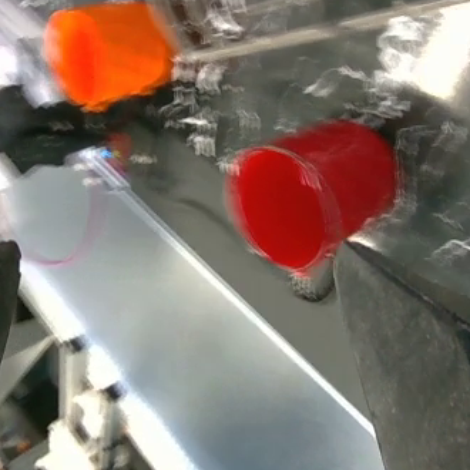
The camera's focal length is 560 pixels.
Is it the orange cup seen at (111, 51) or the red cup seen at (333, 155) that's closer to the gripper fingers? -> The red cup.
